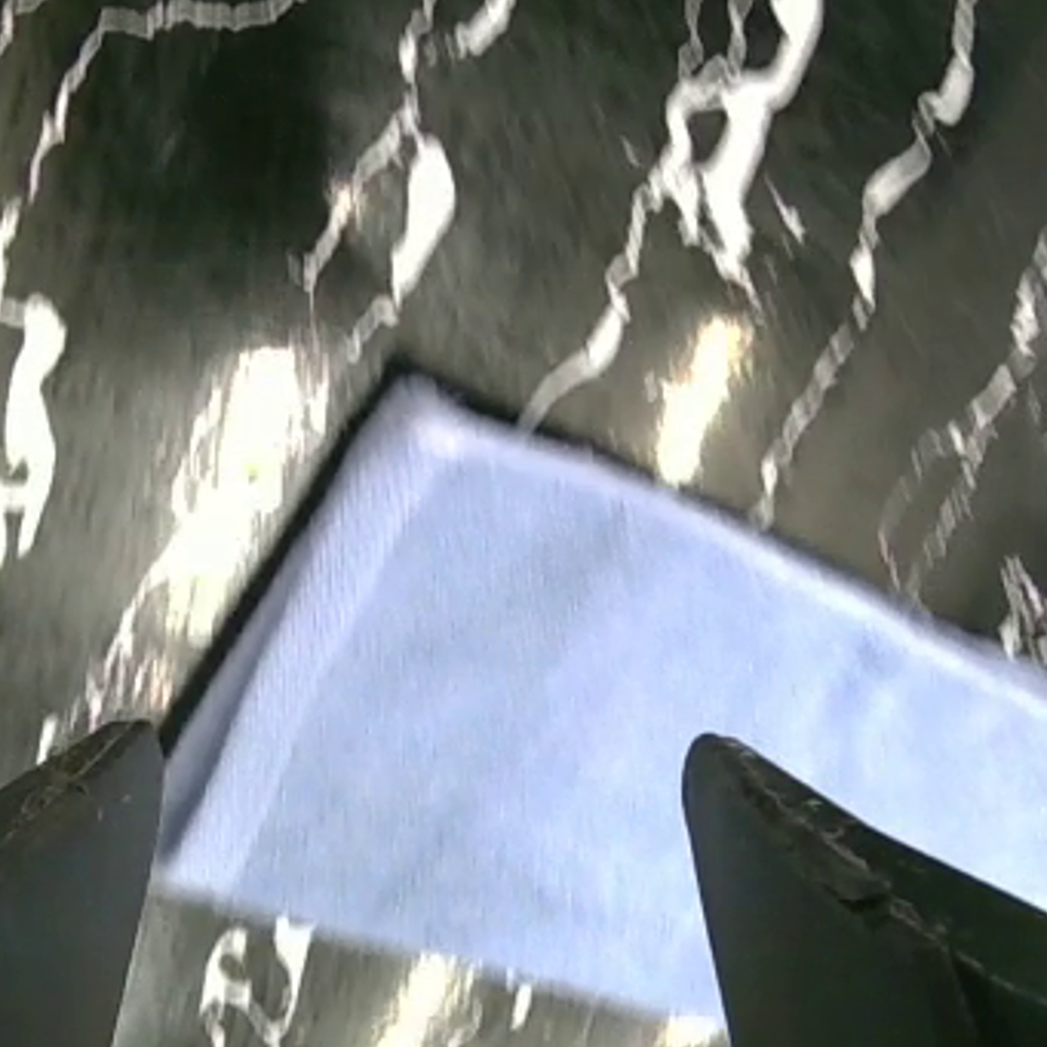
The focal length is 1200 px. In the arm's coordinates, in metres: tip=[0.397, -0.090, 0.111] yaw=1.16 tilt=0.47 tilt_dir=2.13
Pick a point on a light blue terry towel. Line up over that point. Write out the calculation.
Light blue terry towel: at (428, 756)
Going straight down, the gripper lands at: (291, 473)
Offset right in the picture ≈ 0.027 m
Offset up in the picture ≈ -0.069 m
Picture right, in the arm's axes = (cos(yaw), sin(yaw)) = (cos(1.16), sin(1.16)) = (0.399, 0.917)
Picture up, in the arm's axes = (-sin(yaw), cos(yaw)) = (-0.917, 0.399)
Move = offset right · picture right + offset up · picture up = 0.027 · (0.399, 0.917) + (-0.069) · (-0.917, 0.399) = (0.074, -0.003) m
Target = tip + move = (0.397, -0.090) + (0.074, -0.003) = (0.471, -0.093) m
Distance to move = √(0.074² + (-0.003)²) = 0.074 m
Lined up to begin with (within 0.02 m)? 0.074 ≥ 0.02, so no
